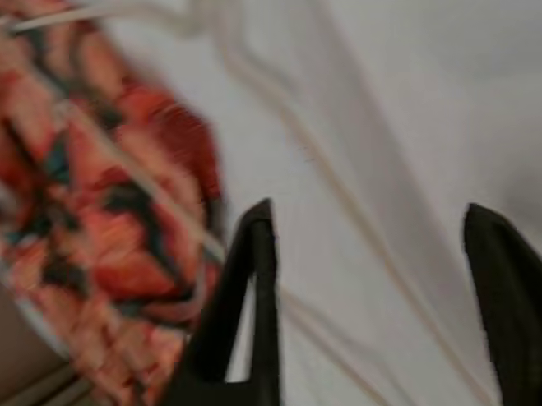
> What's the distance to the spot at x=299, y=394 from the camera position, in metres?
0.296 metres
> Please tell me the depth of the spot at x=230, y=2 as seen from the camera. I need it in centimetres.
17.9 centimetres
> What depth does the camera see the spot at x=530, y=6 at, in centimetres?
10.6 centimetres
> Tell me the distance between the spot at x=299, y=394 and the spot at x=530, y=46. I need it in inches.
9.3 inches
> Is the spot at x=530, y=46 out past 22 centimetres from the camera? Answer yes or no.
no
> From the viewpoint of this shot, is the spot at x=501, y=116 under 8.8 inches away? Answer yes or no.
yes
